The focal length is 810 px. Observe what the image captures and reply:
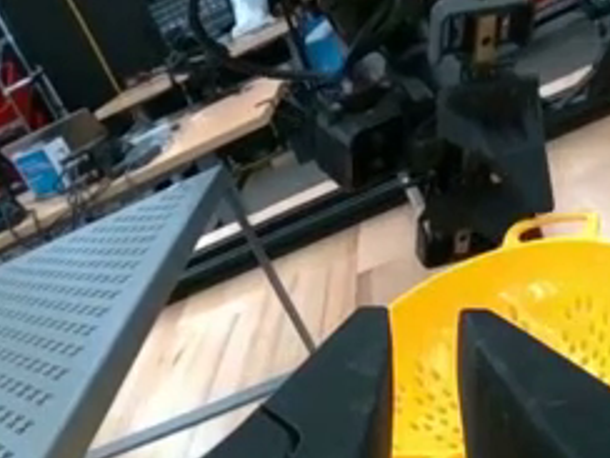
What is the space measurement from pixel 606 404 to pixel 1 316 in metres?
0.381

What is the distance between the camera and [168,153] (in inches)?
85.56

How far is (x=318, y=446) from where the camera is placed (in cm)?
6.8

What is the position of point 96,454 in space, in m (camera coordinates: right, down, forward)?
(-0.150, 0.162, 0.598)

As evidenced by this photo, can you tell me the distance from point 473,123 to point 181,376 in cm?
34.3

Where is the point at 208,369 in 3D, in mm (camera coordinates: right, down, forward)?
(-74, 110, 644)

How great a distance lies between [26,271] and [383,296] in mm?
258

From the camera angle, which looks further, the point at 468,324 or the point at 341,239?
the point at 341,239

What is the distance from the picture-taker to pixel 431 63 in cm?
43.3

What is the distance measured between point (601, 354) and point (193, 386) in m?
0.356

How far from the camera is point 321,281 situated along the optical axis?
0.691 meters

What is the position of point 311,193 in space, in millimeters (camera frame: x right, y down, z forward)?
(8, -39, 895)

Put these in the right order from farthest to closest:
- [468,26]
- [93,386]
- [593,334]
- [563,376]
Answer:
[468,26], [593,334], [93,386], [563,376]

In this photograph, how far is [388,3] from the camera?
47.2 centimetres

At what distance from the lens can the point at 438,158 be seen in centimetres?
47.3

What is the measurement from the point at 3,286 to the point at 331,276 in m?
0.294

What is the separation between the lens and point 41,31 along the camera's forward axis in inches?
191.41

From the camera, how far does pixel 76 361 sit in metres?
0.298

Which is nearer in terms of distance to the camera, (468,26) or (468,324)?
(468,324)

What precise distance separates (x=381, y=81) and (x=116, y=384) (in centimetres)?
25.2

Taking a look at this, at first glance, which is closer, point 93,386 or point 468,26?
point 93,386

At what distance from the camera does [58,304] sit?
0.380m

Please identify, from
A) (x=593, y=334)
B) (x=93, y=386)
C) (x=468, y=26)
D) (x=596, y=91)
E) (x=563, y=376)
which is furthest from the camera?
(x=596, y=91)
